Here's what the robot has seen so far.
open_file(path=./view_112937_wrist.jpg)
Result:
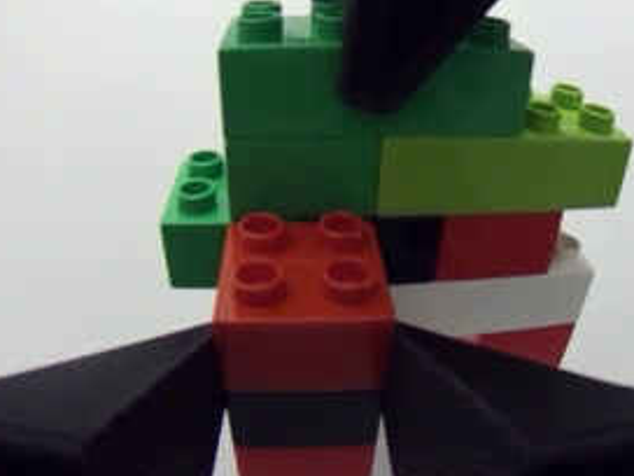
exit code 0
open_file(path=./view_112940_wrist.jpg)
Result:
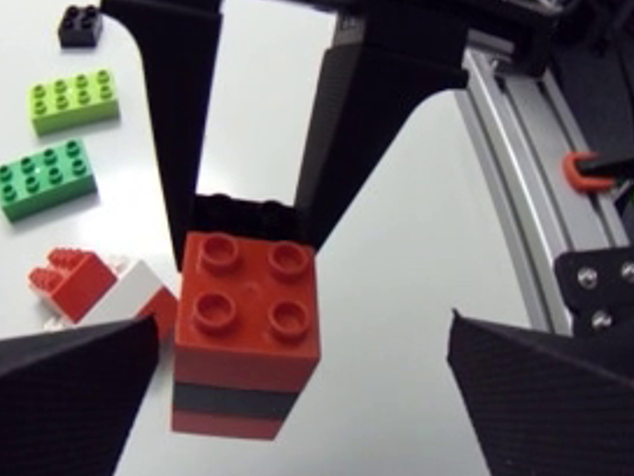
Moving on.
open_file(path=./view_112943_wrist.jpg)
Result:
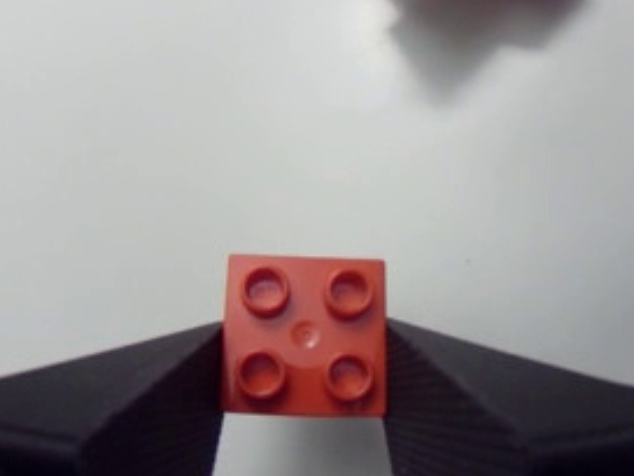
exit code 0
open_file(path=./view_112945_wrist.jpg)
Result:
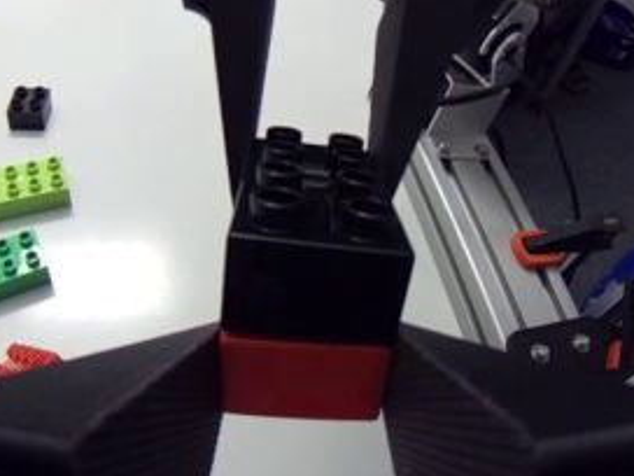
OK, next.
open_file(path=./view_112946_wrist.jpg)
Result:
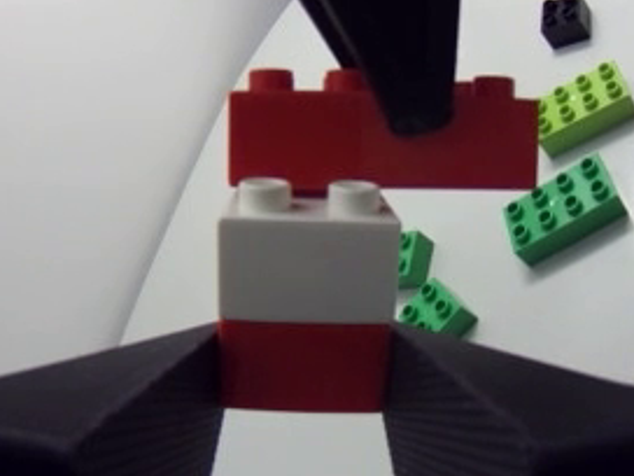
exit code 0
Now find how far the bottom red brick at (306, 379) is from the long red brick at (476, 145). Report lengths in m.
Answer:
I get 0.057 m.
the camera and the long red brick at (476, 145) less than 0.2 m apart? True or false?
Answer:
true
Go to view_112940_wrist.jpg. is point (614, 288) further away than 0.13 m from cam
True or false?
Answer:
true
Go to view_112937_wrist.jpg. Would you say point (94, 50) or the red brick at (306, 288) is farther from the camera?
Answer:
Probably point (94, 50).
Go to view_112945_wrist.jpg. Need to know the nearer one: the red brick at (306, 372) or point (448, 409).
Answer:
Point (448, 409) is in front.
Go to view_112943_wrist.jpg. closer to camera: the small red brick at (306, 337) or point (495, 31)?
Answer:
The small red brick at (306, 337) is in front.
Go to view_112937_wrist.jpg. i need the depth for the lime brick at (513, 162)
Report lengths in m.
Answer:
Maybe 0.112 m.
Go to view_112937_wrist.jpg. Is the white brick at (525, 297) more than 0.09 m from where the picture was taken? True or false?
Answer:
true
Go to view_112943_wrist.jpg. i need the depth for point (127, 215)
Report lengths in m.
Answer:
Approximately 0.182 m.
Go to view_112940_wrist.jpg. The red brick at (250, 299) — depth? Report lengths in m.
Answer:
Around 0.115 m.
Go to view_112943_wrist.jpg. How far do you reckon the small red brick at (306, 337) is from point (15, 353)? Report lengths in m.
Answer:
~0.146 m
